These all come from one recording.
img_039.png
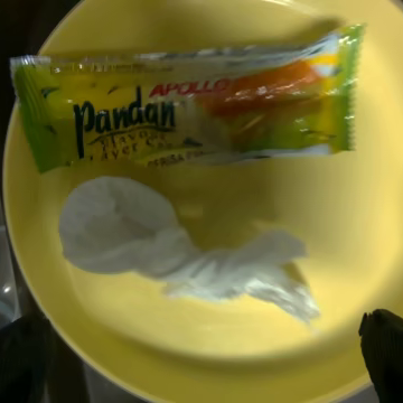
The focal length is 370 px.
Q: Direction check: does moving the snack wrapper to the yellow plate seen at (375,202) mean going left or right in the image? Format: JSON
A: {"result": "right"}
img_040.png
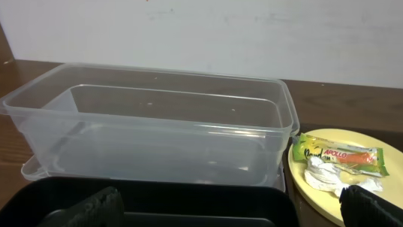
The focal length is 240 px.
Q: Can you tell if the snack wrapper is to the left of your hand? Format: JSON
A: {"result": false}
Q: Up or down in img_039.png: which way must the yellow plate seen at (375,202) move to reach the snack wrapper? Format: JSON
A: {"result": "up"}
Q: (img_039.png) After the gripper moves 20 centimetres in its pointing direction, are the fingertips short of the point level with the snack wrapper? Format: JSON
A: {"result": false}
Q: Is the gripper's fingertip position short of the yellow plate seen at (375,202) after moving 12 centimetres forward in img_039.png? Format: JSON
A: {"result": false}
